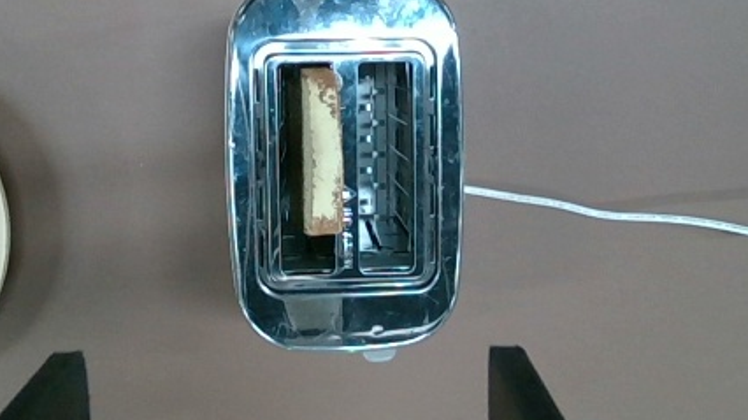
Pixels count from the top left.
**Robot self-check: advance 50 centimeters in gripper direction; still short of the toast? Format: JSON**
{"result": false}

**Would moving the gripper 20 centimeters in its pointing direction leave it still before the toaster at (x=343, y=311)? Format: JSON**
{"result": true}

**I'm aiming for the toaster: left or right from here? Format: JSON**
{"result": "right"}

